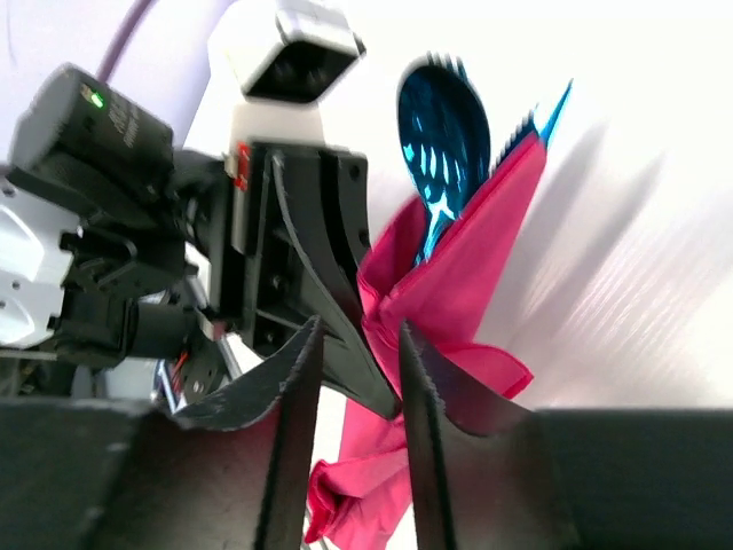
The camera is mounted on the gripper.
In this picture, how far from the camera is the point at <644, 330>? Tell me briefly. Looks like 18.0 centimetres.
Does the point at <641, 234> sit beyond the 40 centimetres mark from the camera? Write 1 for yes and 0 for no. 0
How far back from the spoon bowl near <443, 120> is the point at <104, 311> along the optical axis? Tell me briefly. Close to 27.0 centimetres.
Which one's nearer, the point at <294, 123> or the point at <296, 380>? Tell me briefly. the point at <296, 380>
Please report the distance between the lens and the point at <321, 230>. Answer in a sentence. It's about 19.8 centimetres away.
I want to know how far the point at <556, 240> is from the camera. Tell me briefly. Maybe 21.5 centimetres.
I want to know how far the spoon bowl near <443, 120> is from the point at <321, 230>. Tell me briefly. Just about 7.8 centimetres.
